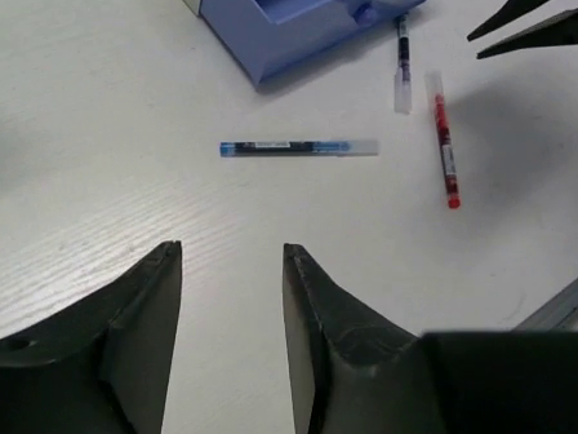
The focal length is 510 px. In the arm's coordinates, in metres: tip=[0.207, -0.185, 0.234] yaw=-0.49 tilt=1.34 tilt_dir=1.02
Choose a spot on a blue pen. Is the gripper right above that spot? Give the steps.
Blue pen: at (297, 149)
Where the gripper would land: (160, 359)
Error right in the picture ≈ 0.099 m
Error up in the picture ≈ 0.171 m
Picture right, in the arm's axes = (cos(yaw), sin(yaw)) = (cos(-0.49), sin(-0.49)) = (0.882, -0.471)
Picture up, in the arm's axes = (-sin(yaw), cos(yaw)) = (0.471, 0.882)
Move = error right * picture right + error up * picture up = 0.099 * (0.882, -0.471) + 0.171 * (0.471, 0.882) = (0.168, 0.104) m
Target = tip + move = (0.207, -0.185) + (0.168, 0.104) = (0.375, -0.081) m
Distance to move = sqrt(0.168^2 + 0.104^2) = 0.198 m
Lined up (within 0.02 m)? 0.198 >= 0.02, so no
